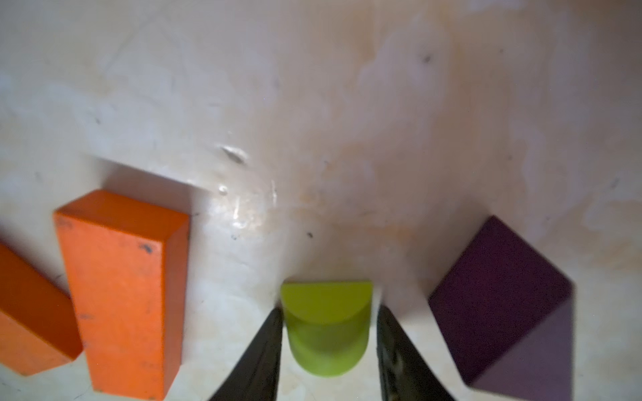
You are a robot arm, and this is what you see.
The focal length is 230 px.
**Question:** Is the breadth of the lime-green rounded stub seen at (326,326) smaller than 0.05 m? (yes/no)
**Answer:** Yes

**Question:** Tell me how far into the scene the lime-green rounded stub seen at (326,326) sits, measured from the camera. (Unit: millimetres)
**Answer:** 79 mm

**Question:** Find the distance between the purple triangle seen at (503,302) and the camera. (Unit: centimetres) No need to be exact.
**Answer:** 7 cm

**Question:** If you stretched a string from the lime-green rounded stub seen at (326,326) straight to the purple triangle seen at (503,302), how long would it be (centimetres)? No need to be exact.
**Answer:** 5 cm

